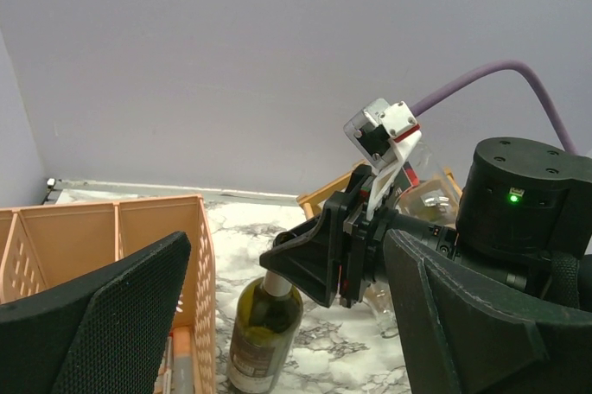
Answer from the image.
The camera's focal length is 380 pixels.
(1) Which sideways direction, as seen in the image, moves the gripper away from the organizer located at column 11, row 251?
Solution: right
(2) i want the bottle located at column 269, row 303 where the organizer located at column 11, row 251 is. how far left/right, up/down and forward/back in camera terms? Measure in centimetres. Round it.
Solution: 20 cm to the left, 7 cm up, 9 cm back
